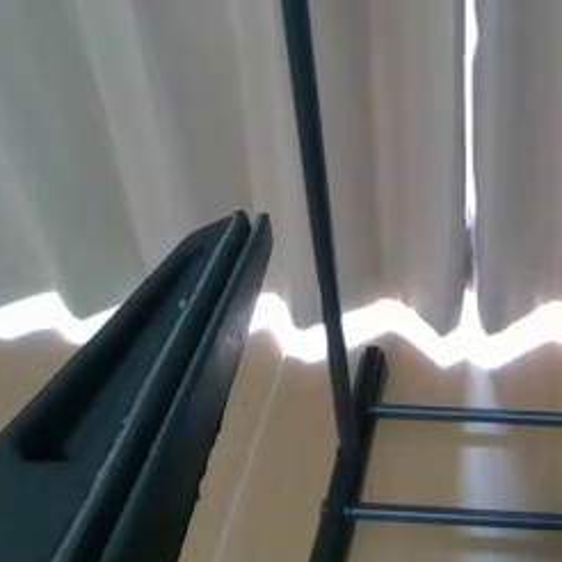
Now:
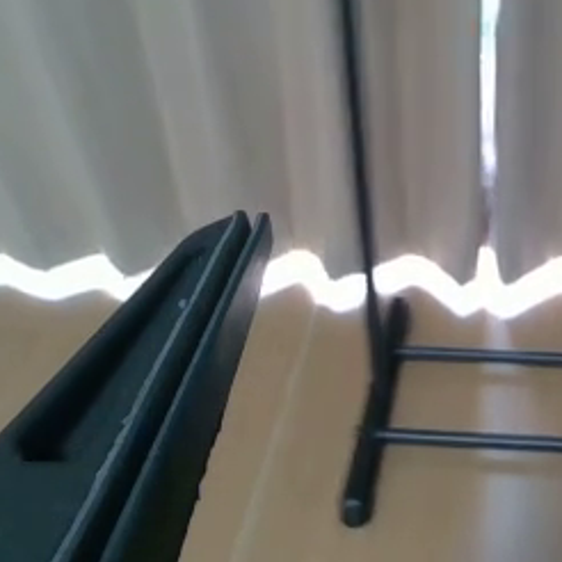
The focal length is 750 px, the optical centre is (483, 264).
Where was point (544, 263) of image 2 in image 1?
[533, 310]
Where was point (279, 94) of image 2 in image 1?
[241, 127]
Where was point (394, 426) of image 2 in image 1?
[365, 500]
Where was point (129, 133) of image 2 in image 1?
[77, 168]
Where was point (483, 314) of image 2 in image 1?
[465, 366]
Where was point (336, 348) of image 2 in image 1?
[304, 407]
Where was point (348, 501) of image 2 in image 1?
out of view
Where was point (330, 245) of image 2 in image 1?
[296, 289]
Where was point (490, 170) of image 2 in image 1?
[471, 202]
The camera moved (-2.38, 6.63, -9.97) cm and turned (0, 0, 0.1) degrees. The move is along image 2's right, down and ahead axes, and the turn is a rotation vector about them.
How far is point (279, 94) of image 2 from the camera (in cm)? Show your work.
Same point in image 1: (241, 127)
Lens distortion: small
Without the rotation = (241, 127) rotated by (0, 0, -0.1) degrees = (241, 127)
Disparity in x = 241 − 279 = -38 px
Pixels from centre = 241 − 483 = -242 px
Depth = (focal length × move right − pixels from centre × move ahead) ÷ disparity = (750 × (-2.38) − (-242) × (-9.97)) ÷ (-38) = (-1785 − 2412.74) ÷ (-38) = -4197.74 ÷ (-38) = 110.5 cm
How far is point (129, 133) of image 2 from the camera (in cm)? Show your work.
Same point in image 1: (77, 168)
Lens distortion: small
Without the rotation = (77, 168) rotated by (0, 0, -0.1) degrees = (77, 169)
Disparity in x = 77 − 129 = -52 px
Pixels from centre = 77 − 483 = -406 px
Depth = (focal length × move right − pixels from centre × move ahead) ÷ disparity = (750 × (-2.38) − (-406) × (-9.97)) ÷ (-52) = (-1785 − 4047.82) ÷ (-52) = -5832.82 ÷ (-52) = 112.2 cm
